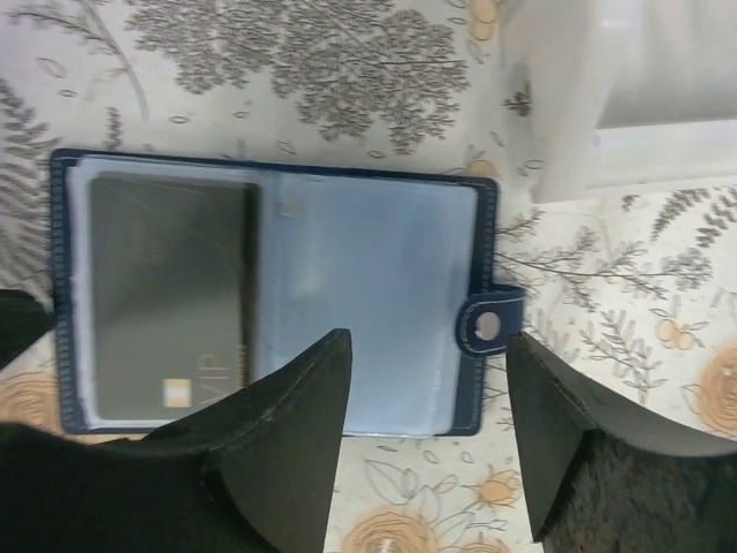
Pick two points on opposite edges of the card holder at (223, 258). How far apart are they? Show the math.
Physical size ~ 17.1 cm
Edges: (54, 291), (523, 296)
Apparent size = sqrt((523 - 54)**2 + (296 - 291)**2) = 469 px
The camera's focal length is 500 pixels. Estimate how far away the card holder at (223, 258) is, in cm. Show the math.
Depth = focal length * physical size / apparent size = 500 * 17.1 / 469 = 18.2 cm
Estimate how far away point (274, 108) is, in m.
0.18
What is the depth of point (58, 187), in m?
0.17
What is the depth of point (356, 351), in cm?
19.7
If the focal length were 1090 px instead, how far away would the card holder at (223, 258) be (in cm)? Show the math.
Depth = focal length * physical size / apparent size = 1090 * 17.1 / 469 = 39.7 cm
